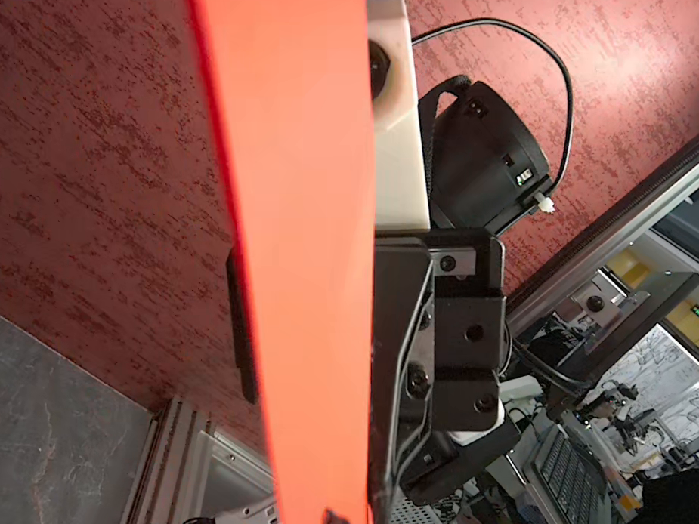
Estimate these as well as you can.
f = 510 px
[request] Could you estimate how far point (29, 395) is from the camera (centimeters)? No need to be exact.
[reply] Maybe 63 cm.
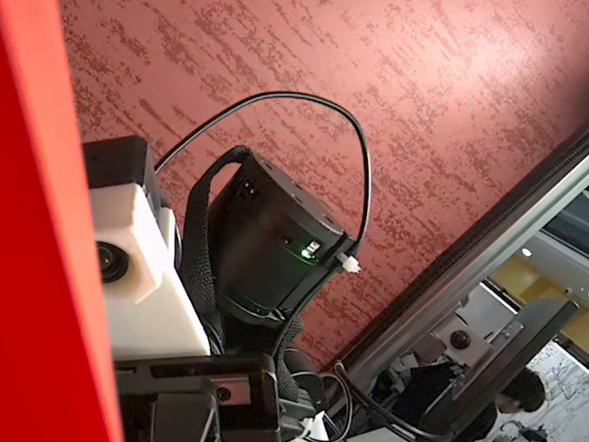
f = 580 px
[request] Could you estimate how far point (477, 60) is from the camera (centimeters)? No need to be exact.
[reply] Maybe 74 cm.
